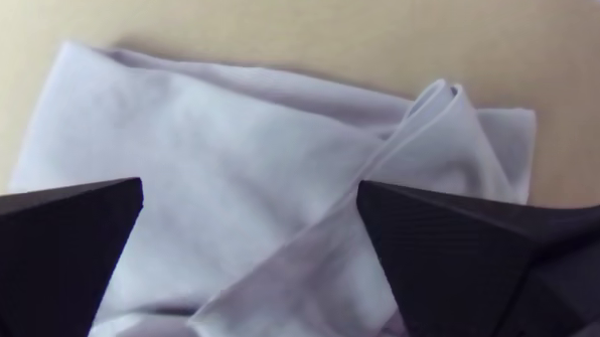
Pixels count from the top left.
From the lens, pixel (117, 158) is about 0.168 meters away.
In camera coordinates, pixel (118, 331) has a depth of 0.143 meters.
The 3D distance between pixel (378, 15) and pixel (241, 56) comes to 0.091 meters.
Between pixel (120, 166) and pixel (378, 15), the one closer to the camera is pixel (120, 166).
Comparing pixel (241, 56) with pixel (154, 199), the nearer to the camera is pixel (154, 199).
